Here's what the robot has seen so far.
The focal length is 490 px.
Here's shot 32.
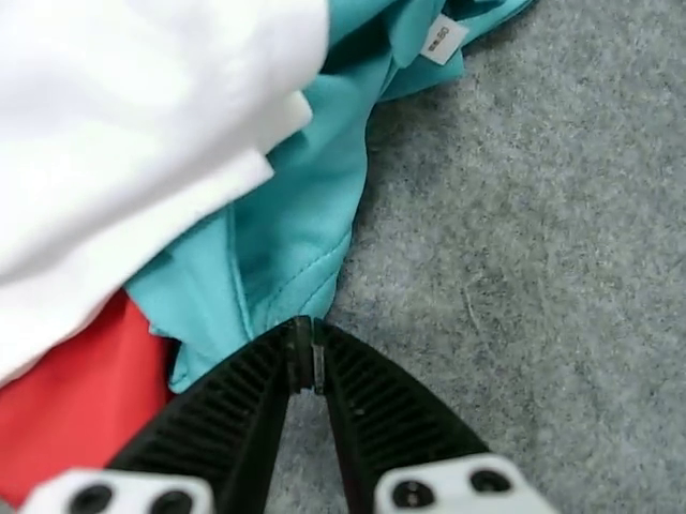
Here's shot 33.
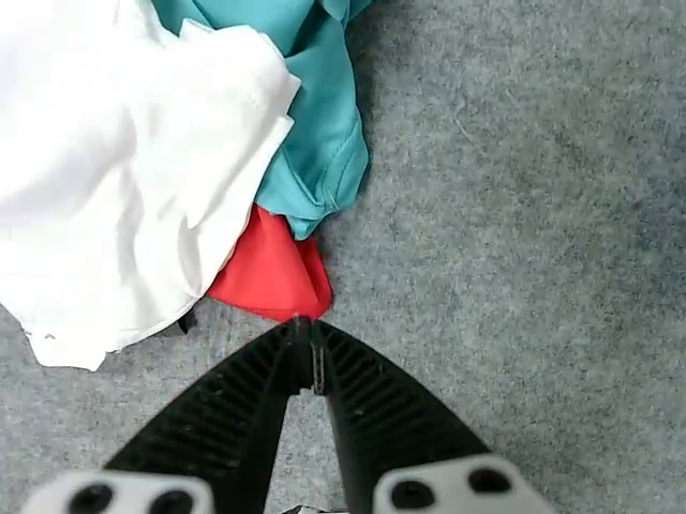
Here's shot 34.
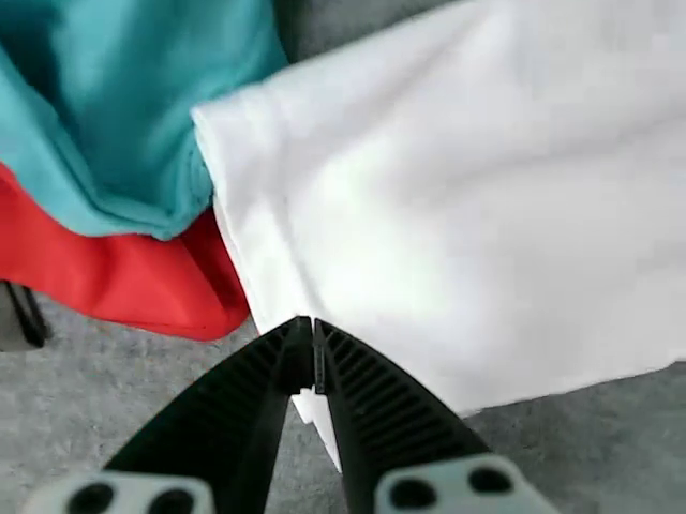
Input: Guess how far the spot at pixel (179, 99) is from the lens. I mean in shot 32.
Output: 2.9 inches
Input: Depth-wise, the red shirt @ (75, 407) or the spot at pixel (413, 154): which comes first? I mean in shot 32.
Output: The red shirt @ (75, 407)
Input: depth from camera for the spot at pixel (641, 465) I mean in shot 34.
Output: 8.8 inches
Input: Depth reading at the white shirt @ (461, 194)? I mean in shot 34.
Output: 6.5 inches
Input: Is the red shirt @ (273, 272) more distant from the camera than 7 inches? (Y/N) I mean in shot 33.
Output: Y
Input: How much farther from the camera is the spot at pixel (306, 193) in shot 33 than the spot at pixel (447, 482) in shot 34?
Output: 5.8 inches
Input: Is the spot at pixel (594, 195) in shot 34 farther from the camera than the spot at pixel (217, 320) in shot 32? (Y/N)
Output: Y
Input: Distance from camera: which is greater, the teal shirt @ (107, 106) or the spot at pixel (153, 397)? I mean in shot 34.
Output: The spot at pixel (153, 397)
